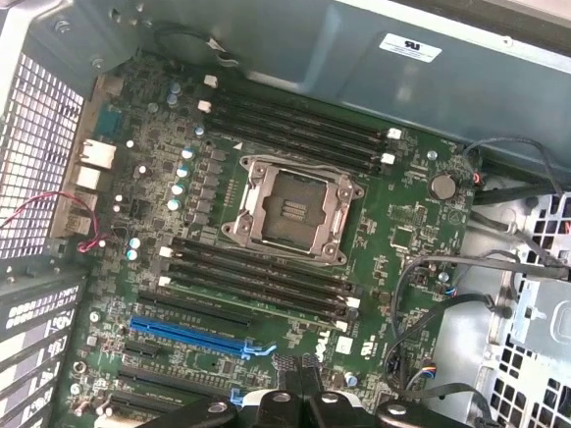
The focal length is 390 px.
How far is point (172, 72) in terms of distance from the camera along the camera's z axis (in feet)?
1.023

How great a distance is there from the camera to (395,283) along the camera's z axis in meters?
0.321

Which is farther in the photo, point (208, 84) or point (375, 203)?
point (375, 203)

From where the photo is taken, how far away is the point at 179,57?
0.303 meters

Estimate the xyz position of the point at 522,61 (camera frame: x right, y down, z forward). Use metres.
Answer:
(0.121, -0.078, 0.200)

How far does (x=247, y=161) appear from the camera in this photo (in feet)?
1.034

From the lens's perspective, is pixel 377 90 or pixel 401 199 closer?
pixel 377 90

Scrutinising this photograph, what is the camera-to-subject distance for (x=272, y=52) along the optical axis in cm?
26.5

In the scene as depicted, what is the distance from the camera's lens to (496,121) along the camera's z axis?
274mm

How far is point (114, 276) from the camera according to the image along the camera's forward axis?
0.303 metres

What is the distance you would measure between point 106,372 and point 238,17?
278 mm

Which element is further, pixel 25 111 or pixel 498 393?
pixel 498 393

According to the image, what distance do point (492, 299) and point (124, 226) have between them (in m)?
0.313

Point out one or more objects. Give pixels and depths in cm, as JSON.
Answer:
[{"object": "socket", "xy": [293, 201], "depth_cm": 31.3}]

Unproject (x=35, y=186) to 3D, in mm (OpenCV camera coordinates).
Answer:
(-155, -17, 235)

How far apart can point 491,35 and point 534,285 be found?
0.159 metres

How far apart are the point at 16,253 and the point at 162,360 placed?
13.5 cm

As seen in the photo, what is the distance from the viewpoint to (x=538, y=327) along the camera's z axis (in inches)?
9.60
